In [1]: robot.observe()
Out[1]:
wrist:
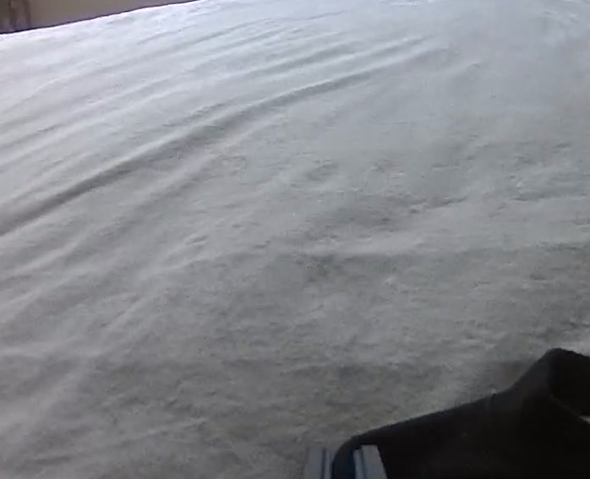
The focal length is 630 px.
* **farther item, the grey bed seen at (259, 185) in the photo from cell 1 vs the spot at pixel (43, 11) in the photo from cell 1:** The spot at pixel (43, 11) in the photo from cell 1
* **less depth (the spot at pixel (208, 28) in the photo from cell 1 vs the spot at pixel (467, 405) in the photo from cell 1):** The spot at pixel (467, 405) in the photo from cell 1
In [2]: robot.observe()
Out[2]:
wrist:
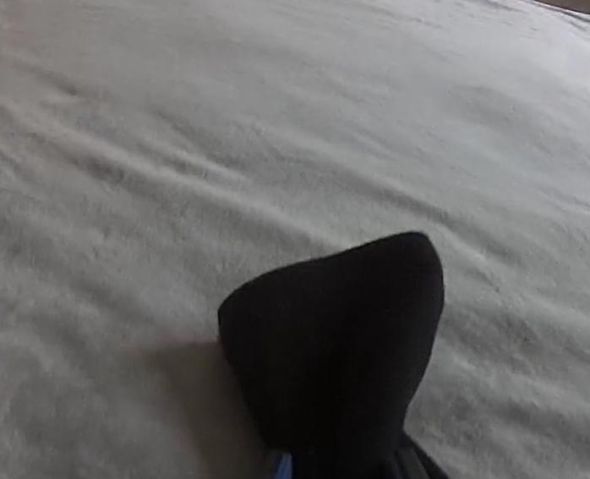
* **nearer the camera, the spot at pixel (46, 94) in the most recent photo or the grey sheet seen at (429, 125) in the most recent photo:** The spot at pixel (46, 94) in the most recent photo
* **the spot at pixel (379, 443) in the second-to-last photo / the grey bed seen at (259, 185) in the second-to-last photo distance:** 18.7 cm
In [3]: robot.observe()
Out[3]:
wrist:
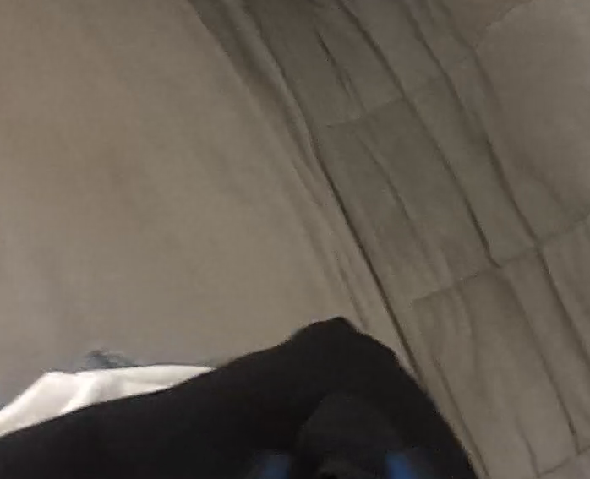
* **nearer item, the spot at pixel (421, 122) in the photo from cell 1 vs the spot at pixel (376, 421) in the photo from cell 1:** The spot at pixel (376, 421) in the photo from cell 1
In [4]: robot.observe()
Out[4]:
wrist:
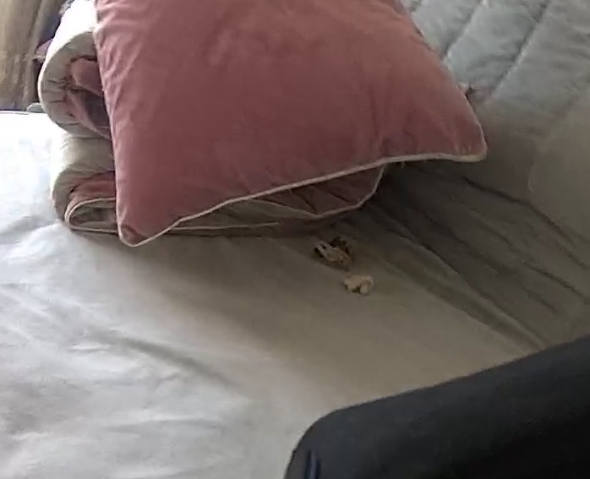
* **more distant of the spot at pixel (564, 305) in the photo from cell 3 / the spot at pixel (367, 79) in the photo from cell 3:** The spot at pixel (367, 79) in the photo from cell 3
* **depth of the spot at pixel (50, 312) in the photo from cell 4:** 56.9 cm
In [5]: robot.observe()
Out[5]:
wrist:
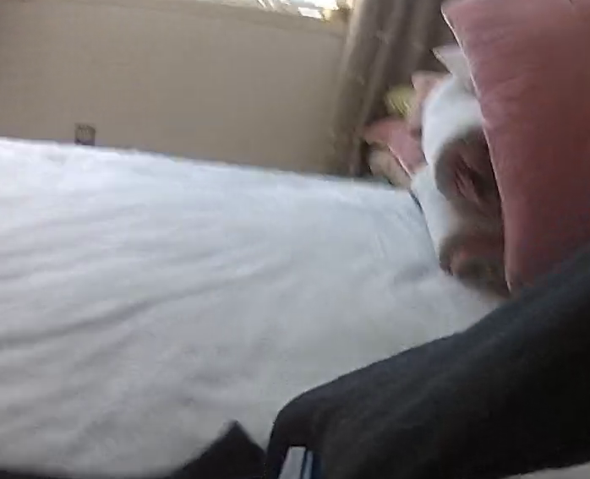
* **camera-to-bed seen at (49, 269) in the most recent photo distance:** 75.1 cm
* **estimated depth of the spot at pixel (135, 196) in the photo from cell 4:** 66.5 cm
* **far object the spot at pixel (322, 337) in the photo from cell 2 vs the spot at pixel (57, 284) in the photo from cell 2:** The spot at pixel (57, 284) in the photo from cell 2
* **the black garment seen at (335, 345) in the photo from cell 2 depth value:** 18.4 cm
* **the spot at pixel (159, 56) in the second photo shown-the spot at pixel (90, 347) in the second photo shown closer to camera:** The spot at pixel (90, 347) in the second photo shown
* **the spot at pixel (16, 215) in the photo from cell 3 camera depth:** 25.2 cm
